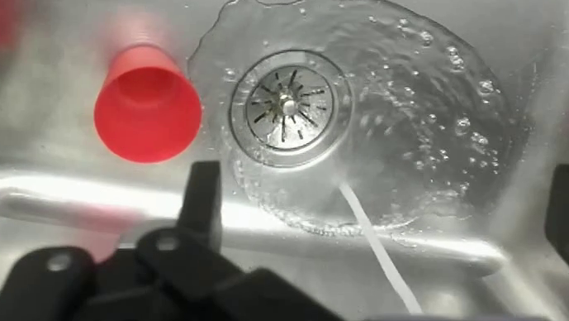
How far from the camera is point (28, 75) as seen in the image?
48.5 centimetres

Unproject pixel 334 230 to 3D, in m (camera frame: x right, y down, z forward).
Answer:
(0.049, 0.068, 0.604)

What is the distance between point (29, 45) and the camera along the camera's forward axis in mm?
475

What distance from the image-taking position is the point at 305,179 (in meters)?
0.58

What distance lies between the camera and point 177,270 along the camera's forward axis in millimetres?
108

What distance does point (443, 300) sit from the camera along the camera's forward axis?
0.61m

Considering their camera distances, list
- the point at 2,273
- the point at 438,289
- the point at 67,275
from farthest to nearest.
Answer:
the point at 438,289 > the point at 2,273 > the point at 67,275

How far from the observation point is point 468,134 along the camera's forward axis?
592 mm

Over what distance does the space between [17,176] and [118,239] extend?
0.10 metres

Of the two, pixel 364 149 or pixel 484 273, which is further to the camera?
pixel 484 273

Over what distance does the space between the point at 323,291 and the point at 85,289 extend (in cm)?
46.7

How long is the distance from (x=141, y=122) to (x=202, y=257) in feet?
1.28

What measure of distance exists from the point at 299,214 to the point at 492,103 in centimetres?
21.4

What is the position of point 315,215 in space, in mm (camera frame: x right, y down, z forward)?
(30, 53, 597)

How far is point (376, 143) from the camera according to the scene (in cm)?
57.8

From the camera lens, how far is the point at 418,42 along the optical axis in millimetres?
537

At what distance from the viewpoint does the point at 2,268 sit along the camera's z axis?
1.453 ft

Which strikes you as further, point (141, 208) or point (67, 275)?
point (141, 208)

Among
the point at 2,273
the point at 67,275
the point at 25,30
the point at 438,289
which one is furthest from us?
the point at 438,289

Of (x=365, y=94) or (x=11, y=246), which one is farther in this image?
(x=365, y=94)

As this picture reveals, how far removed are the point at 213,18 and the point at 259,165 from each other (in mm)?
145

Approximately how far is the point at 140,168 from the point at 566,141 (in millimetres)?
408

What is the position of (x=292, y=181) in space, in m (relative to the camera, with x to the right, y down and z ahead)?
(0.008, 0.019, 0.578)
